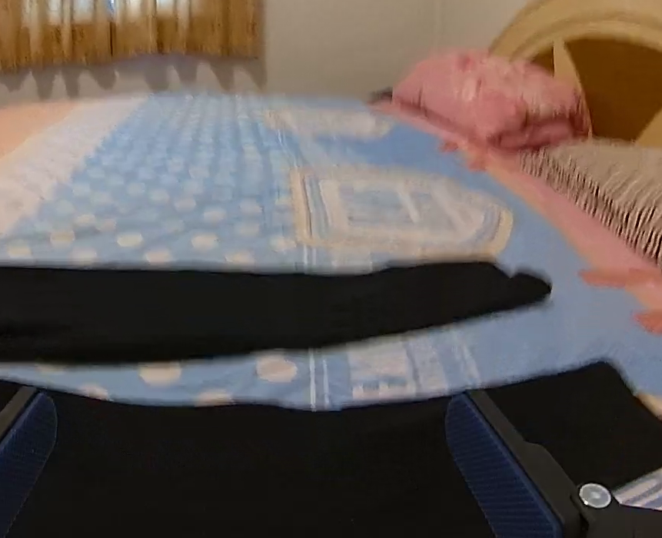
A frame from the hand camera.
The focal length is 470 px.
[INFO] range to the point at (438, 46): 230 cm
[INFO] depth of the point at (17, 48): 186 cm
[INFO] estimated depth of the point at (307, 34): 221 cm
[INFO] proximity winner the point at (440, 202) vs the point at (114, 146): The point at (440, 202)
